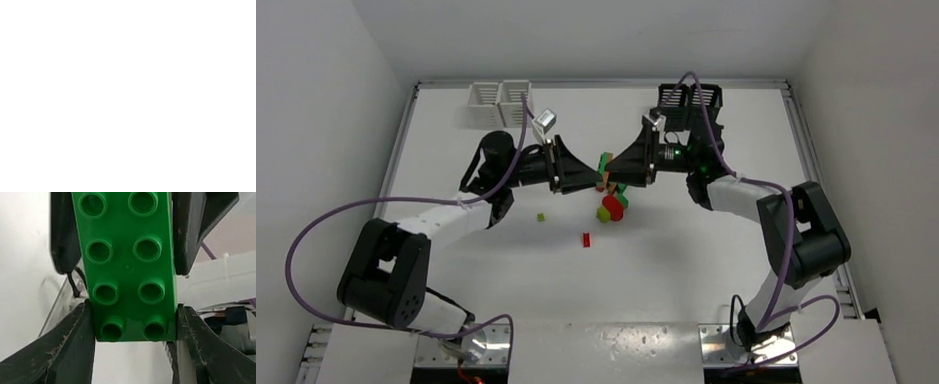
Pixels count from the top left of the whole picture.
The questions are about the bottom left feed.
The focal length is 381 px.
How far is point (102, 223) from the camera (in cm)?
12.8
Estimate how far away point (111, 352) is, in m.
0.719
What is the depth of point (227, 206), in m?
0.192
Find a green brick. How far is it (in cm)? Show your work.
Location: (128, 258)
Opposite edges: (82, 259), (172, 251)
Size in pixels = sqrt((172 - 82)^2 + (259 - 251)^2) = 90 px
True size ≈ 3.1 cm
Depth = focal length * true size / size in pixels = 381 * 3.1 / 90 = 13.1 cm
